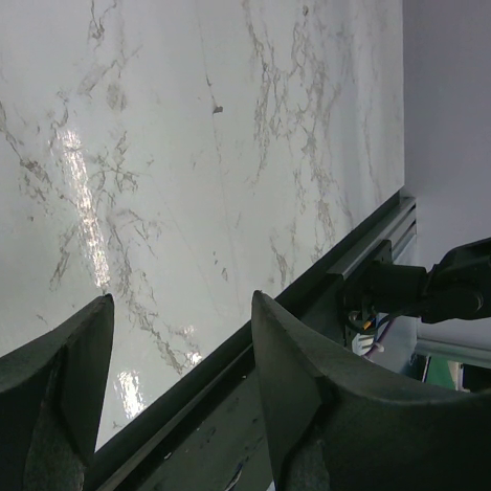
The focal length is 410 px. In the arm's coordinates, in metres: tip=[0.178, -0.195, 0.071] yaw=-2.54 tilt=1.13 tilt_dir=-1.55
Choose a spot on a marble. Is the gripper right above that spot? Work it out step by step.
Marble: pixel (164, 154)
Where the gripper would land: (76, 290)
Error right in the picture ~ 0.057 m
Error up in the picture ~ 0.072 m
Picture right, in the arm's axes = (cos(yaw), sin(yaw)) = (cos(-2.54), sin(-2.54)) = (-0.824, -0.566)
Picture up, in the arm's axes = (-sin(yaw), cos(yaw)) = (0.566, -0.824)
Move = error right * picture right + error up * picture up = 0.057 * (-0.824, -0.566) + 0.072 * (0.566, -0.824) = (-0.006, -0.092) m
Target = tip + move = (0.178, -0.195) + (-0.006, -0.092) = (0.172, -0.287) m
Length of the move = sqrt((-0.006)**2 + (-0.092)**2) = 0.092 m
Lined up (within 0.02 m)? 0.092 >= 0.02, so no
